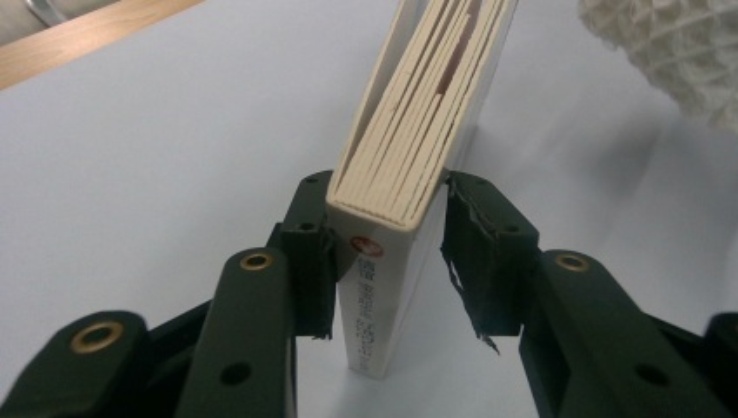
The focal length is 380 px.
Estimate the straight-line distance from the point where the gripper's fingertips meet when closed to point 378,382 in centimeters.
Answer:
9.4

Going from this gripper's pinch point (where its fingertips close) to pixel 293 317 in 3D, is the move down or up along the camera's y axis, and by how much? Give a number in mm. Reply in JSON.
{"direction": "down", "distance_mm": 19}

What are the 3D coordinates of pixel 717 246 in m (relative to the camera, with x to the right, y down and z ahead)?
(0.197, 0.021, 0.211)

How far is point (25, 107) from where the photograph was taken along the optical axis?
25.9cm

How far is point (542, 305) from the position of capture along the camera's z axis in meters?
0.07

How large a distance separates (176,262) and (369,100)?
0.514 feet

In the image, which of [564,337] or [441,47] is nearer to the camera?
[564,337]

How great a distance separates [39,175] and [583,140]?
34.7 cm

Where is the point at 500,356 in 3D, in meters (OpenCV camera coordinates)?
(0.061, 0.069, 0.176)

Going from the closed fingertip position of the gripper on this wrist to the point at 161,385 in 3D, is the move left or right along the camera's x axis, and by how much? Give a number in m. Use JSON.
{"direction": "left", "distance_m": 0.045}

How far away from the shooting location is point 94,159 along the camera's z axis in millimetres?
235

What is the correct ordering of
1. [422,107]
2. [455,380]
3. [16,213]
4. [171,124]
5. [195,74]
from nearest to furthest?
[422,107] → [455,380] → [16,213] → [171,124] → [195,74]

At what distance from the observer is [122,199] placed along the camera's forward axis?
0.716ft

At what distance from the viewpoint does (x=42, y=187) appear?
0.22 metres

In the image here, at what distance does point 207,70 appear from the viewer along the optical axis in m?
0.29

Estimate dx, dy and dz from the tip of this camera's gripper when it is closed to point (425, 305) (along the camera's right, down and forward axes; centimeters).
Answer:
(1.8, 4.6, 7.6)

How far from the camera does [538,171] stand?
238 millimetres

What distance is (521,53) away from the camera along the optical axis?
0.31m

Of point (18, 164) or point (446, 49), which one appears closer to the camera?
point (446, 49)

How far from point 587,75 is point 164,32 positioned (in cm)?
34.6

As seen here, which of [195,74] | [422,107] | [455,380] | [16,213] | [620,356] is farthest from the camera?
[195,74]

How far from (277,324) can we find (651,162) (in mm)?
276

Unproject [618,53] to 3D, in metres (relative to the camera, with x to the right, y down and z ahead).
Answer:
(0.209, -0.131, 0.314)

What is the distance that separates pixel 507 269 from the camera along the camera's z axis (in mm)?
78

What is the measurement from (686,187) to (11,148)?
426 mm

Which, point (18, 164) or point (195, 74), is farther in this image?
point (195, 74)

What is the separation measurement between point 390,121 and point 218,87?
0.761ft
